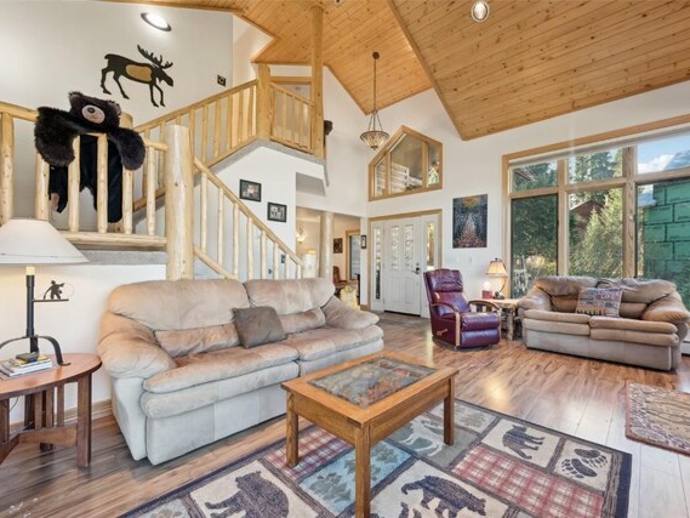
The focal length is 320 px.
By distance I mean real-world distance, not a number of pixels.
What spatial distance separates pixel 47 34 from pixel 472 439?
5.90m

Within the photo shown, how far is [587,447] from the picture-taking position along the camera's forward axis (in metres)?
1.92

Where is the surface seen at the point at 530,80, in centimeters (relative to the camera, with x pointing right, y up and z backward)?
(256, 246, -432)

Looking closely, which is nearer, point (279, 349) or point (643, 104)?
point (279, 349)

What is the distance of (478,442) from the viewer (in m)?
1.99

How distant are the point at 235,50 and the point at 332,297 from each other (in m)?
5.02

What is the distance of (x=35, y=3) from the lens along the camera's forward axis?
3.69 m

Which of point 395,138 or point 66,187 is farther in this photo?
point 395,138

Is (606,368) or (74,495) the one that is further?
(606,368)

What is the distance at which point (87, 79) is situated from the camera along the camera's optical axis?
4009mm

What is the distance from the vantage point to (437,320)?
4332mm

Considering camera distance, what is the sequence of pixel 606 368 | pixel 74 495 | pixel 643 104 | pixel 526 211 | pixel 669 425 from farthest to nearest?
1. pixel 526 211
2. pixel 643 104
3. pixel 606 368
4. pixel 669 425
5. pixel 74 495

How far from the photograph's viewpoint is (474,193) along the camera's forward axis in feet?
18.4

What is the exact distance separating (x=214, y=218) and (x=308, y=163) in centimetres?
162

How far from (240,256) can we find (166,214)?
5.13 feet

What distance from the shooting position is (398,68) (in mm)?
6091

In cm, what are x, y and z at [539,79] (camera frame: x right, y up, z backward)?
(265, 245, -427)

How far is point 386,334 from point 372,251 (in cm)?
268

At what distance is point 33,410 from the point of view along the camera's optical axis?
198 cm

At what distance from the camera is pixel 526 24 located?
12.2 feet

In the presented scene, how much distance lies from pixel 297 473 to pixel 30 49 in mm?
5162

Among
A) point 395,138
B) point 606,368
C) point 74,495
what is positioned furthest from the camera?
point 395,138

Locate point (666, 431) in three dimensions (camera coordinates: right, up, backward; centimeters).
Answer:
(214, -115, -206)
